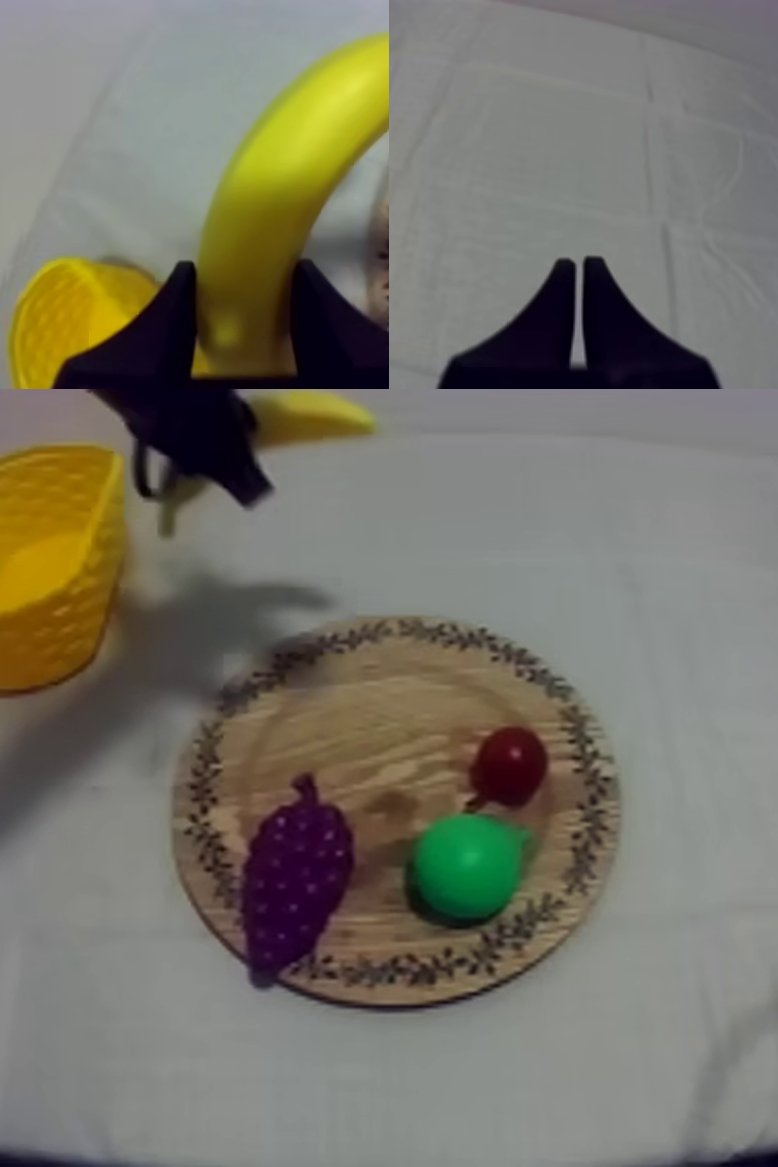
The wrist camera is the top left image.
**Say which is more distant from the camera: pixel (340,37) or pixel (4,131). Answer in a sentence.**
Looking at pixel (340,37) and pixel (4,131), the one further back is pixel (4,131).

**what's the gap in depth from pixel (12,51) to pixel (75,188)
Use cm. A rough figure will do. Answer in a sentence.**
The difference in camera distance, pixel (75,188) minus pixel (12,51), is 12 cm.

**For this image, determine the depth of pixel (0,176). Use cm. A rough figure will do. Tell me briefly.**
Pixel (0,176) lies at roughly 45 cm from the camera.

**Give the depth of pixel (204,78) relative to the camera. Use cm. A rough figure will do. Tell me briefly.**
Judging by eye, pixel (204,78) is 40 cm from the camera.

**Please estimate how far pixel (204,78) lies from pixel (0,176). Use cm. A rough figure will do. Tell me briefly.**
The distance from pixel (204,78) to pixel (0,176) is 27 cm.

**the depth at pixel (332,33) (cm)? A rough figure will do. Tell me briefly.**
Pixel (332,33) appears at a camera distance of 34 cm.

